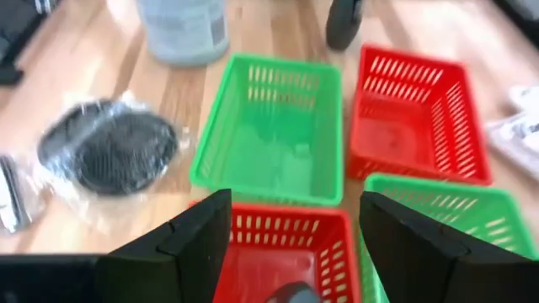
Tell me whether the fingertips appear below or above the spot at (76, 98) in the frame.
Below.
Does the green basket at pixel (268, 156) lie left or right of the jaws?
Left.
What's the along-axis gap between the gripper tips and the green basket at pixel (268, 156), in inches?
About 6.6 inches.
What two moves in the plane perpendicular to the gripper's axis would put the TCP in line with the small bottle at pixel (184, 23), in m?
0.107 metres to the left, 0.083 metres up.
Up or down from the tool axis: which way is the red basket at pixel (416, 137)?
Down.
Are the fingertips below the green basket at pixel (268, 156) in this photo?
Yep.
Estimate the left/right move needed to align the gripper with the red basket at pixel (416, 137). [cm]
15.4 centimetres to the right.
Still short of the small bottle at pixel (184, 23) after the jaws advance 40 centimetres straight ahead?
Nope.
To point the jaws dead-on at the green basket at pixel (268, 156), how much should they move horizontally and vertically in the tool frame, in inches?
0.5 inches to the left, 1.8 inches down.
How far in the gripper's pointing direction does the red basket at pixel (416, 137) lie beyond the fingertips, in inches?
About 7.7 inches.
